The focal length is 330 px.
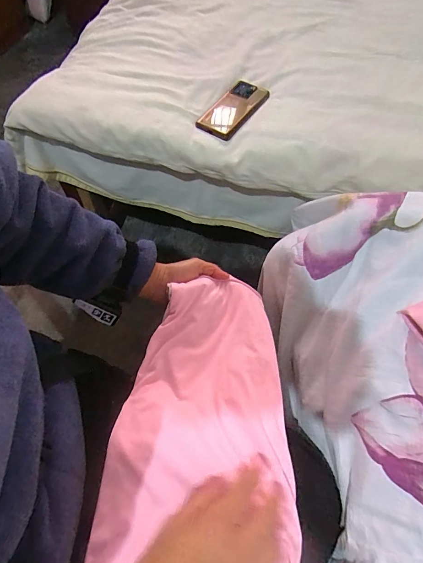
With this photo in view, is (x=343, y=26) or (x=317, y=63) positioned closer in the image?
(x=317, y=63)

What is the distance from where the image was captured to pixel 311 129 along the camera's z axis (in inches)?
23.18

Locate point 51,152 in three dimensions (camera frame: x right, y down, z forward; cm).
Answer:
(-35.9, -28.8, 69.0)

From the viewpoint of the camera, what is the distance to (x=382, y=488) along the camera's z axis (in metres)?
0.328

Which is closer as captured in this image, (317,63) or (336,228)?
(336,228)

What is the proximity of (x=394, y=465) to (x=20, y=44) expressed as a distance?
1.997 m

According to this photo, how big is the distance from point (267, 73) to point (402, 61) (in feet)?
0.996

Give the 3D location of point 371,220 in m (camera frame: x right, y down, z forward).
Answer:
(0.201, -0.079, 0.421)

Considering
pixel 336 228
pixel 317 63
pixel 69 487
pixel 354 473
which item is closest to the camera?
pixel 69 487

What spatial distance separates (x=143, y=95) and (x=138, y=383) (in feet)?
1.771

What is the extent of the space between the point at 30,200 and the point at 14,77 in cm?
151.5

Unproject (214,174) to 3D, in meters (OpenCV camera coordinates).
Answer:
(0.005, -0.208, 0.615)

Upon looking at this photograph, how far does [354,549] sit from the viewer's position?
332 millimetres

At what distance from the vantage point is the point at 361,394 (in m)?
0.371

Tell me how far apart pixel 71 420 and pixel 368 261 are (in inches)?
15.41

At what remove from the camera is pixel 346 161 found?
1.851 feet

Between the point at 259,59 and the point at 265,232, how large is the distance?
0.375 metres

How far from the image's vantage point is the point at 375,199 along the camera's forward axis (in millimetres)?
430

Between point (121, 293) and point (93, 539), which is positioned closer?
point (93, 539)

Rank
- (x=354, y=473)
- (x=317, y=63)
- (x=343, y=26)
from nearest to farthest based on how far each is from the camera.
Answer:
(x=354, y=473)
(x=317, y=63)
(x=343, y=26)

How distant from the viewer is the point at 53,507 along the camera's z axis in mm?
300

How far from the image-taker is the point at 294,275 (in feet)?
1.606

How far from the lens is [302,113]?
60.8cm
